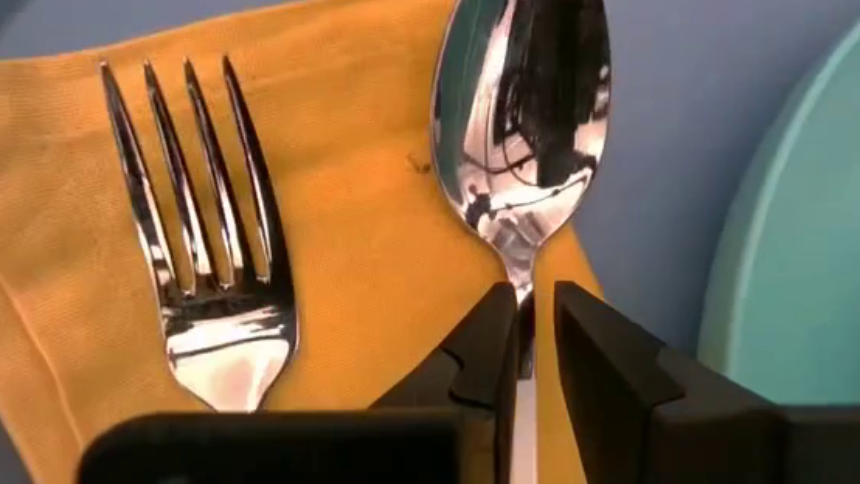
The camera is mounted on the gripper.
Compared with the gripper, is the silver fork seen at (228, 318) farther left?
Yes.
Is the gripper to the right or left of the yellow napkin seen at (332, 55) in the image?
Right.
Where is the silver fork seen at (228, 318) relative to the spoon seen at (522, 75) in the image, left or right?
Left.
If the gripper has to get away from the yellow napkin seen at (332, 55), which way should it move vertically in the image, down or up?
Down.
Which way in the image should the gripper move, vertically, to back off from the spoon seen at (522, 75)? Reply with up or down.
Down.
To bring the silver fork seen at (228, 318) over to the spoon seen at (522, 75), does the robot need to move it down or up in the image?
Up.
